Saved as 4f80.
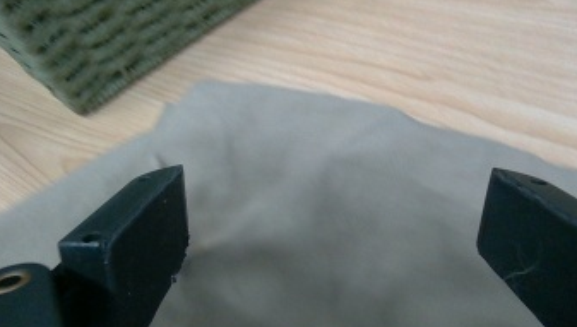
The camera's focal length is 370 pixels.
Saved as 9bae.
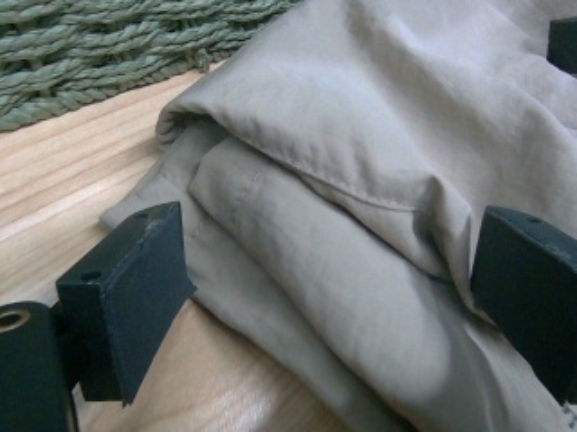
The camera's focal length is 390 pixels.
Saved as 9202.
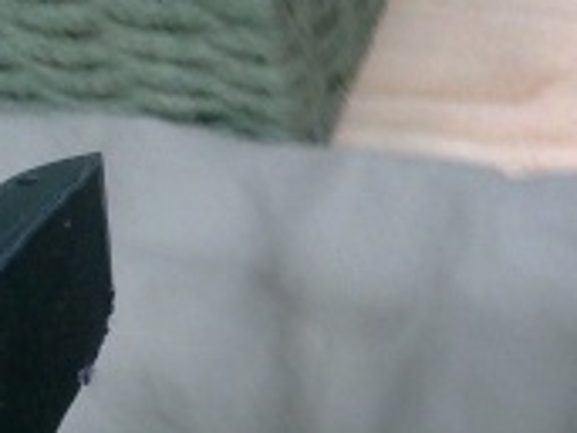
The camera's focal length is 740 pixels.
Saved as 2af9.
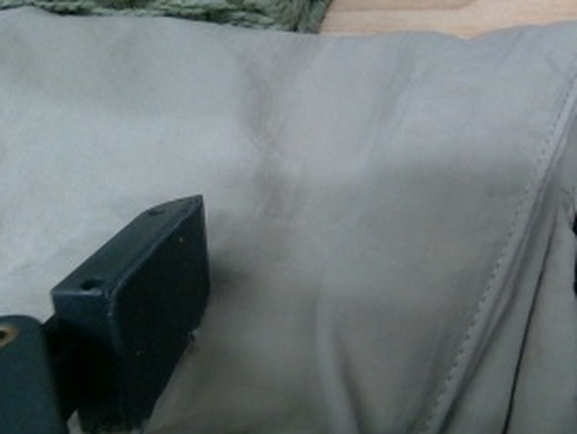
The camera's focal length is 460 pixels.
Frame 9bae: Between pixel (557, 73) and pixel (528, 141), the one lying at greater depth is pixel (557, 73).
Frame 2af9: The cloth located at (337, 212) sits 92 millimeters from the camera.
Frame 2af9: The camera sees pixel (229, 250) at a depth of 94 millimeters.
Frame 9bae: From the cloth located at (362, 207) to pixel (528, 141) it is 48 millimeters.
